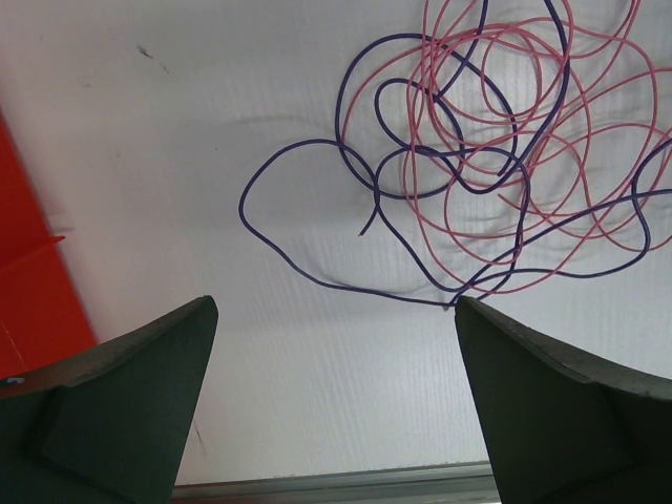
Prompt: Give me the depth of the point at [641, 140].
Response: 181 millimeters.

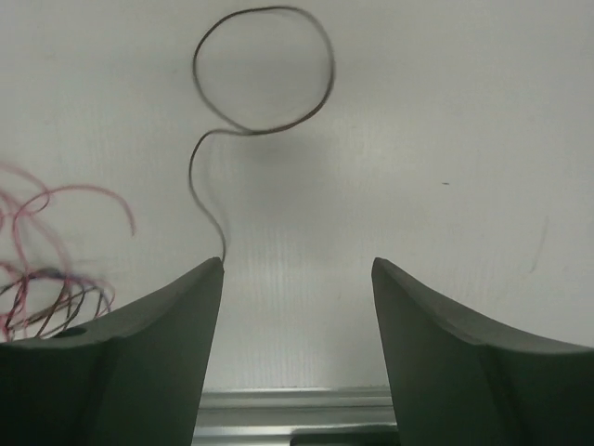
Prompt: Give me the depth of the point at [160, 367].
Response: 85 millimeters.

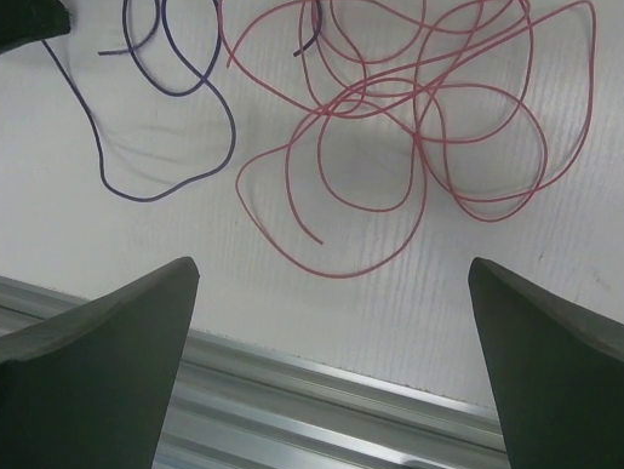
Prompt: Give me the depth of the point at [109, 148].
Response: 273 millimeters.

